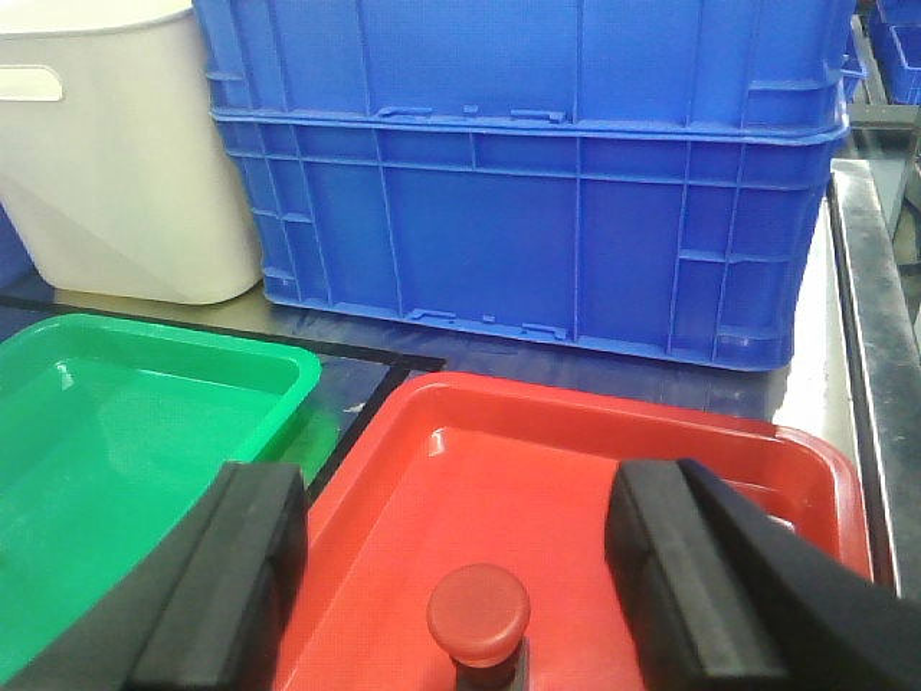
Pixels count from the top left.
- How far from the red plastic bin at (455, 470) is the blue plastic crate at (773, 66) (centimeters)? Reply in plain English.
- Straight-line distance, the blue plastic crate at (773, 66) to the red plastic bin at (455, 470): 28.4 centimetres.
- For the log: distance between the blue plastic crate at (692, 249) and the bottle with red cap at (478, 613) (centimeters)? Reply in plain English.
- The segment joining the blue plastic crate at (692, 249) and the bottle with red cap at (478, 613) has a length of 27.8 centimetres.
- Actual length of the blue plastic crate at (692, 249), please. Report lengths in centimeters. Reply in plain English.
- The real-world length of the blue plastic crate at (692, 249) comes to approximately 39.4 centimetres.
